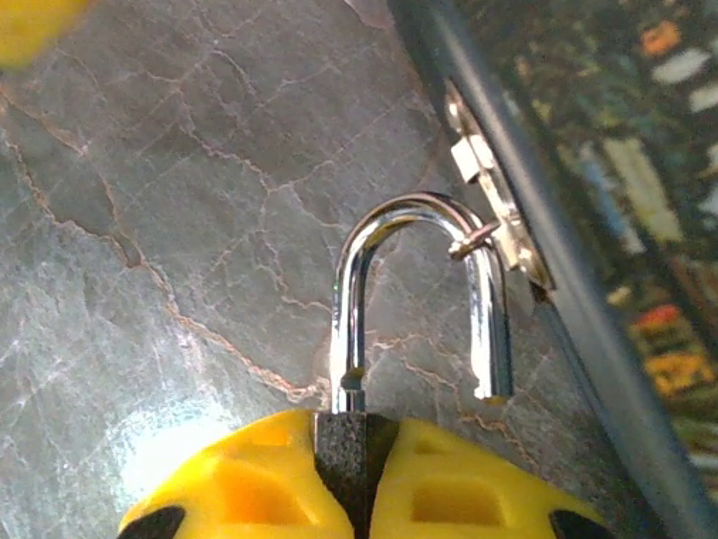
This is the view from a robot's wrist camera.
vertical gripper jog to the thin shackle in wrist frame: Up by 4.3 cm
